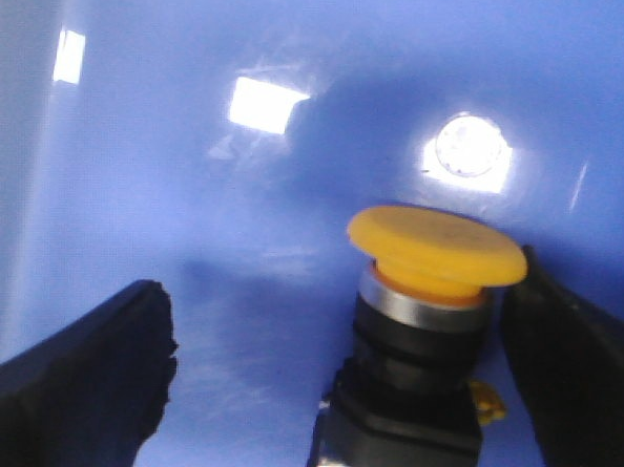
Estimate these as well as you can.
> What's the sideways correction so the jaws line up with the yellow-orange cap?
right 0.019 m
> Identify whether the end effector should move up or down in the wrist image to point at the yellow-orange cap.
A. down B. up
B
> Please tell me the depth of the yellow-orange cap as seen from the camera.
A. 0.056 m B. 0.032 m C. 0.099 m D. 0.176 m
C
